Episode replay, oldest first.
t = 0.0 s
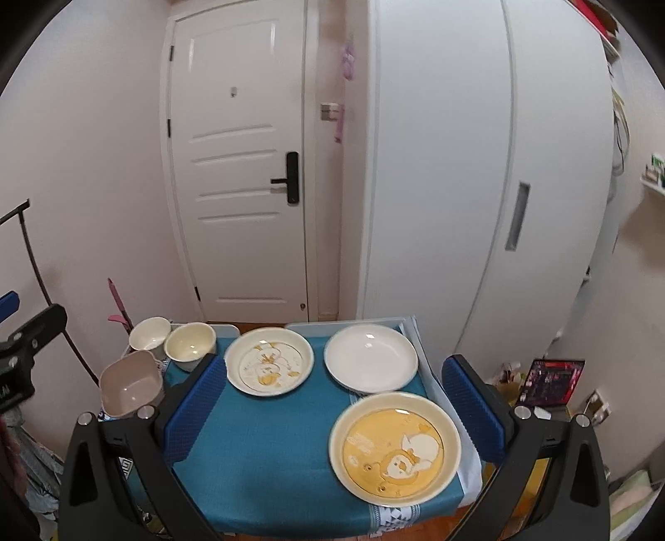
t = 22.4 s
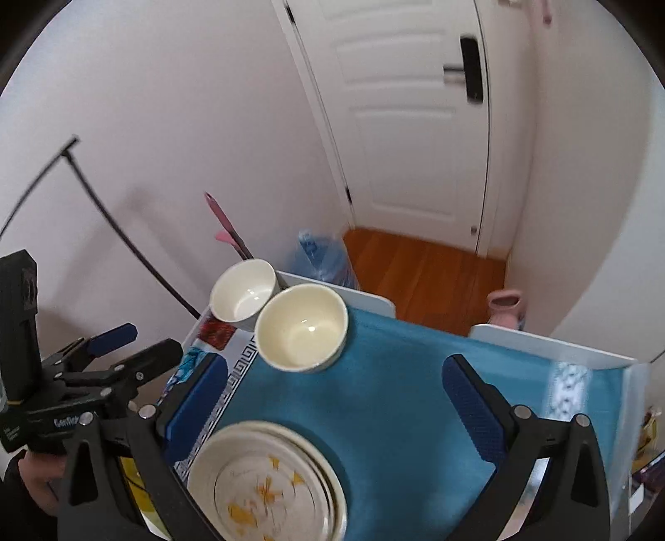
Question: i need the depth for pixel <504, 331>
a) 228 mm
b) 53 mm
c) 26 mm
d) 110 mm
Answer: a) 228 mm

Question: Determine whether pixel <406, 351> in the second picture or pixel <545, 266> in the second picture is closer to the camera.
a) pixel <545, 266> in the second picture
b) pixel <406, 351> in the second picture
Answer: b) pixel <406, 351> in the second picture

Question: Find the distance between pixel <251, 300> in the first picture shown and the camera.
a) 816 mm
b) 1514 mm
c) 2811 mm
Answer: b) 1514 mm

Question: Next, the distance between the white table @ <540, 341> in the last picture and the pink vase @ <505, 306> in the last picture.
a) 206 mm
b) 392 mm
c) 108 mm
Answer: b) 392 mm

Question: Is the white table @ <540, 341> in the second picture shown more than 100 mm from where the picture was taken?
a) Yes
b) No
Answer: a) Yes

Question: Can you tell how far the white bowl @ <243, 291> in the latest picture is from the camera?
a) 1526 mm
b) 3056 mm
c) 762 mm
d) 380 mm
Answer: d) 380 mm

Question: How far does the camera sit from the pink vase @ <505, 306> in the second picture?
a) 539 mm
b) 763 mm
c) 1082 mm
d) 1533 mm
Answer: a) 539 mm

